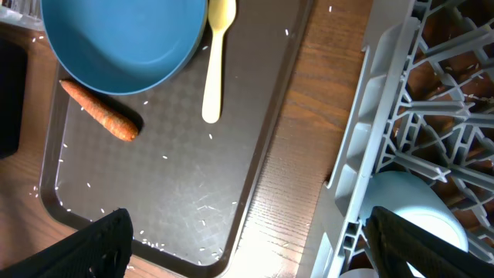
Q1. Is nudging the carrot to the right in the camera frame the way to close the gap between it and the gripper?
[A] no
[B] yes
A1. B

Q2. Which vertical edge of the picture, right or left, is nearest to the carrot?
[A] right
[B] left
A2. B

